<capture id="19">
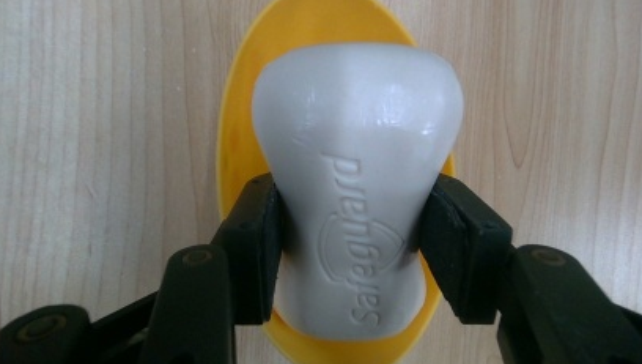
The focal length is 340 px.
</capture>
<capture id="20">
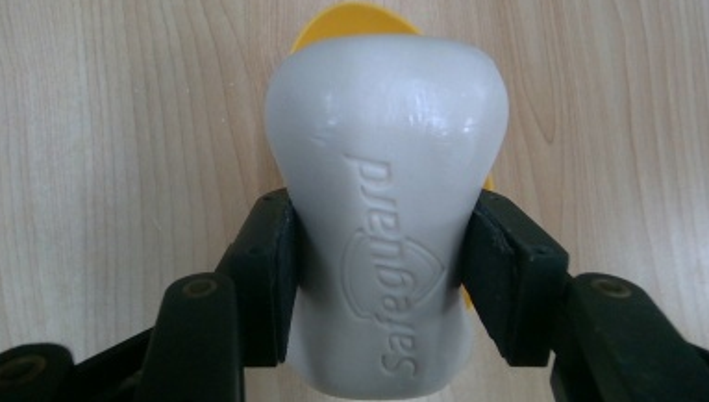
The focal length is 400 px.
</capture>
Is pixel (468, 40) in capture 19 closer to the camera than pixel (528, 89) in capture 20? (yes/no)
Yes
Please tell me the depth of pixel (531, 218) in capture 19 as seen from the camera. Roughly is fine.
7 inches
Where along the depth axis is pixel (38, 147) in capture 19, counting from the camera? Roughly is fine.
6 inches
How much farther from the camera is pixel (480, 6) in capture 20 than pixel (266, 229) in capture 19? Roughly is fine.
6 inches
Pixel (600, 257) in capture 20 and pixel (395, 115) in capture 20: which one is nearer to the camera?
Pixel (395, 115) in capture 20
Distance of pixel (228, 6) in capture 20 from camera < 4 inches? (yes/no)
No
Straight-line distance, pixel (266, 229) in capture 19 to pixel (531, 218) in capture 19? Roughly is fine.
6 inches
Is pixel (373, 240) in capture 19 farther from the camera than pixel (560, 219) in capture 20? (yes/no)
No
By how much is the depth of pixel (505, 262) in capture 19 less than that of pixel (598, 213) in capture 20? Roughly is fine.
6 inches
